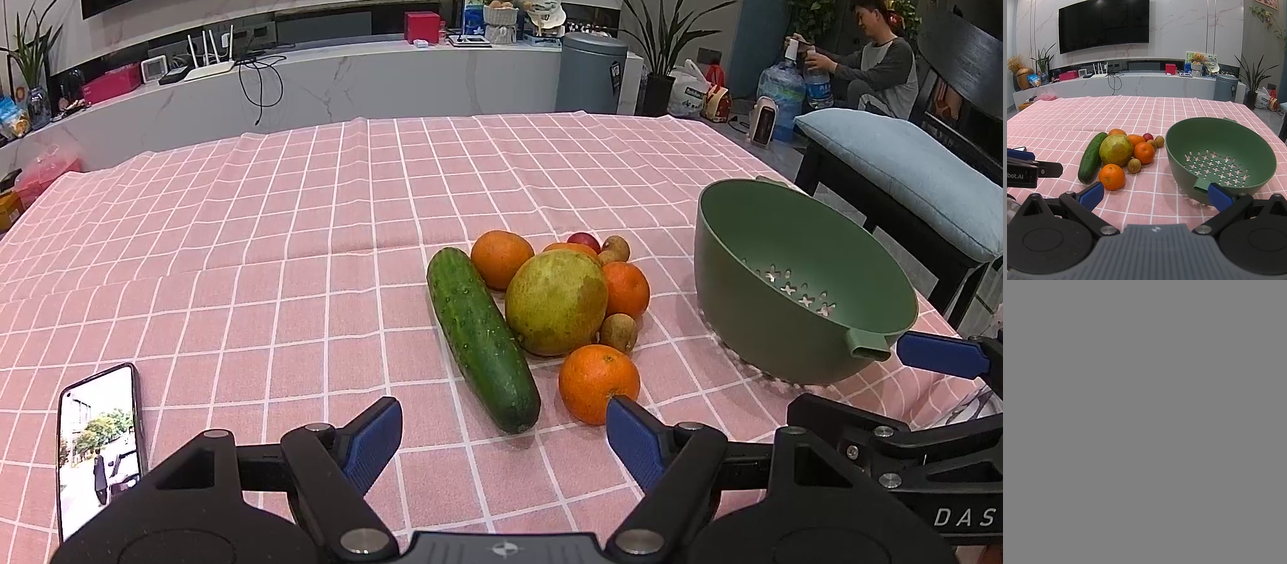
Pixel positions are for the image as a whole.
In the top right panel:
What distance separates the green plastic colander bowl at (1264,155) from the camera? approx. 8.9 inches
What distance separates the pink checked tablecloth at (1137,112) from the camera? approx. 21.2 inches
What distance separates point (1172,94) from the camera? approx. 68.3 inches
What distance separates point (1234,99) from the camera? approx. 57.3 inches
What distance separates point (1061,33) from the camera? approx. 60.7 inches
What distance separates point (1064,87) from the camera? approx. 70.8 inches
